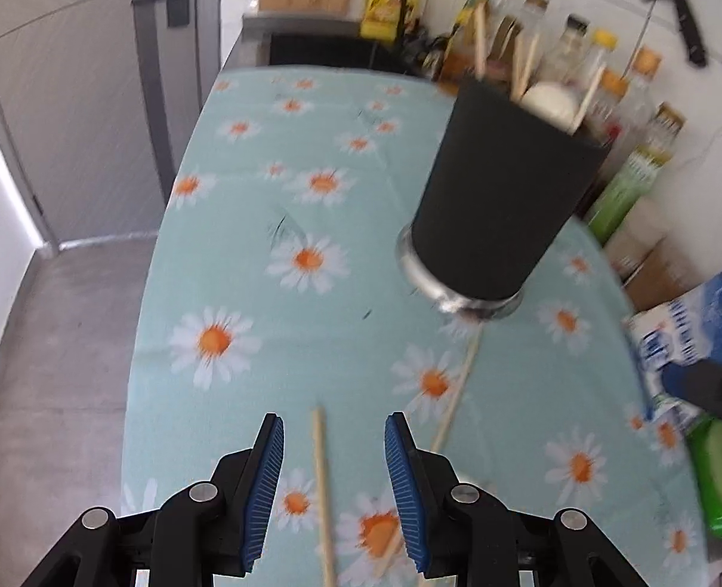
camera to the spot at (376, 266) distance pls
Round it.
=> By my estimate, the spot at (376, 266) is 0.30m from the camera.
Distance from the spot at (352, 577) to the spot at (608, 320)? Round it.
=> In the real scene, the spot at (608, 320) and the spot at (352, 577) are separated by 0.33m, point to point.
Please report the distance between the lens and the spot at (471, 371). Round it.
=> The distance from the camera to the spot at (471, 371) comes out to 0.25m.
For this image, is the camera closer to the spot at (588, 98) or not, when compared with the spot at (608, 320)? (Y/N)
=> Y.
